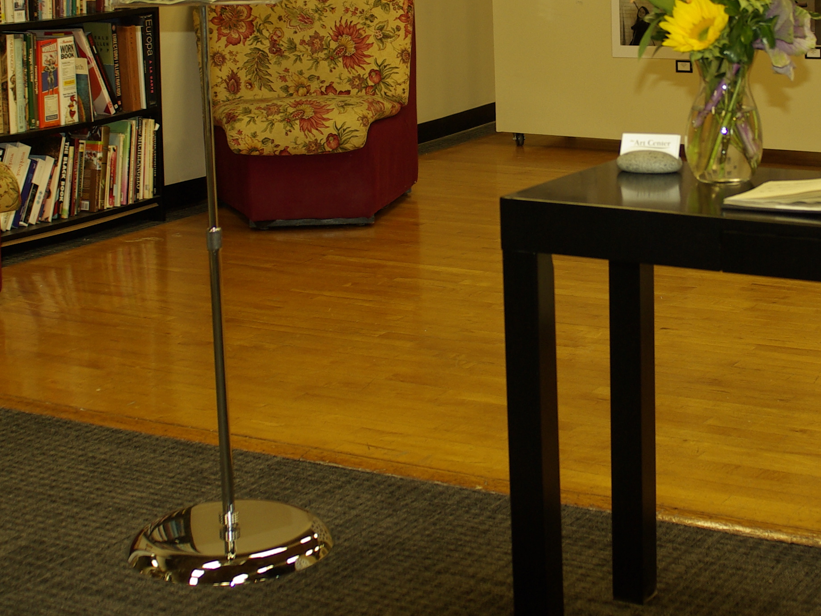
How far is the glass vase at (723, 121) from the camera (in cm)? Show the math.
Edges: (723, 64), (723, 182)
True size ≈ 18.3 cm
Apparent size = 182 − 64 = 118 px
Focal length ≈ 1730 px
Depth = focal length × true size / apparent size = 1730 × 18.3 / 118 = 268.3 cm
